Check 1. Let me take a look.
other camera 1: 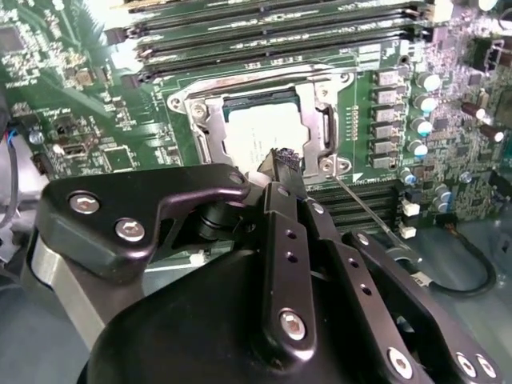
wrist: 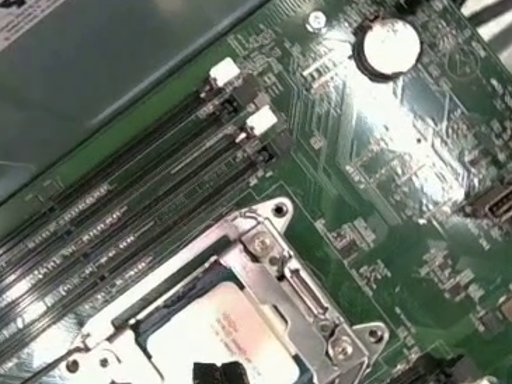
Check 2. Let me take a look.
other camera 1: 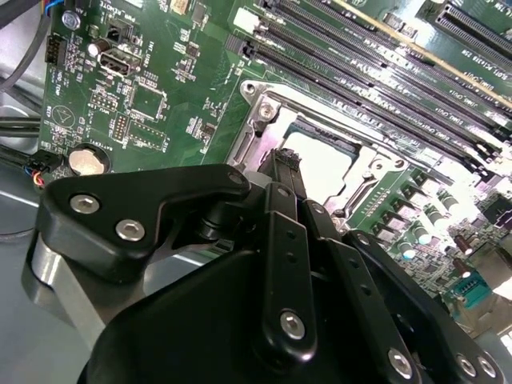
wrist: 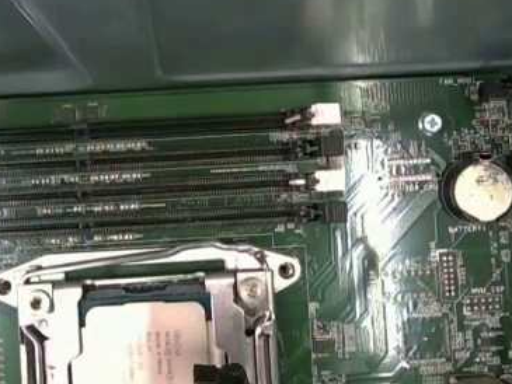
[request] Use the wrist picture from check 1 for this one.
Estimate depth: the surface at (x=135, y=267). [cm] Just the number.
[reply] 19.8
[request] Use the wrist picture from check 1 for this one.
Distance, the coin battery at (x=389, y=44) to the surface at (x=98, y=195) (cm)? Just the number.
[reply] 11.7
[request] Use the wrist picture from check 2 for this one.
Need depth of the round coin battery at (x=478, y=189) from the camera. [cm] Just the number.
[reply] 19.3
